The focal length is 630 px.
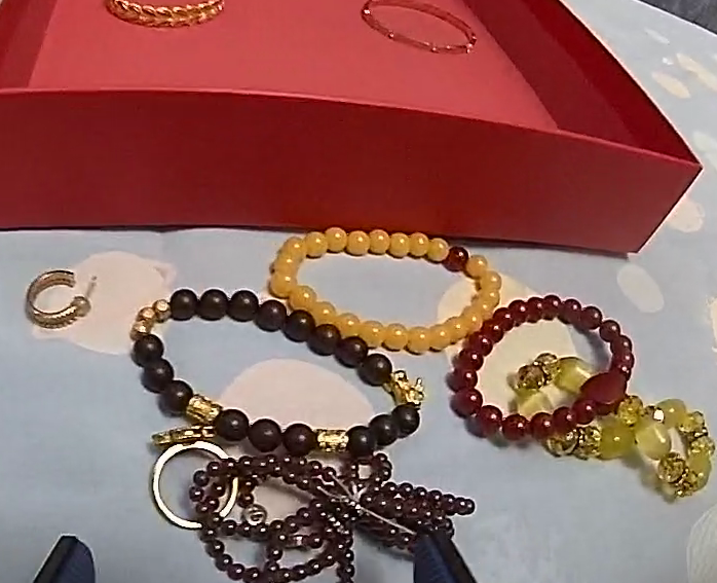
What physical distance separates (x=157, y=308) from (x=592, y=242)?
16.2 centimetres

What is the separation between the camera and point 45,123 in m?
0.145

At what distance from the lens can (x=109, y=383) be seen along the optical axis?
150 mm

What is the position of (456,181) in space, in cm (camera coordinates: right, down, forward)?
(3.1, -3.5, 19.5)

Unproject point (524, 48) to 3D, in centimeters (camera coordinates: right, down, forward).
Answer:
(9.1, -13.0, 31.4)

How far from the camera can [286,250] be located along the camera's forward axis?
189 mm

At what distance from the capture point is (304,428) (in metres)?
0.148

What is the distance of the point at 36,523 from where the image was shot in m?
0.123

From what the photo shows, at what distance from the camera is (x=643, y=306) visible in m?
0.234

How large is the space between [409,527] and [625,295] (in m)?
0.142

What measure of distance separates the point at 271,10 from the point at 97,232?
17.8 cm

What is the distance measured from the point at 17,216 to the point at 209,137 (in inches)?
2.46

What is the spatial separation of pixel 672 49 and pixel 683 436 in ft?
1.349

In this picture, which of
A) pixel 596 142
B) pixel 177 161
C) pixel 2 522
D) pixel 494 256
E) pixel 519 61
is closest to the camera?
pixel 2 522

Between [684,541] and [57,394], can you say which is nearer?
[57,394]

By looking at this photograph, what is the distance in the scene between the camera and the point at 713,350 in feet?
0.762

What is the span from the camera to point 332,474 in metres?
0.144

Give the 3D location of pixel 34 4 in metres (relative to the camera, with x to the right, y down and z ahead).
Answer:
(-0.126, -0.123, 0.217)

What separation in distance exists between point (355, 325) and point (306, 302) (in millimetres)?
15

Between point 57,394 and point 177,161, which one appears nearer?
point 57,394

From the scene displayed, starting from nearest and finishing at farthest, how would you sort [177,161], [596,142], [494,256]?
1. [177,161]
2. [596,142]
3. [494,256]

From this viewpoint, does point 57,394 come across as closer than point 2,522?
No

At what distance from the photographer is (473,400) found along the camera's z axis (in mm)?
174
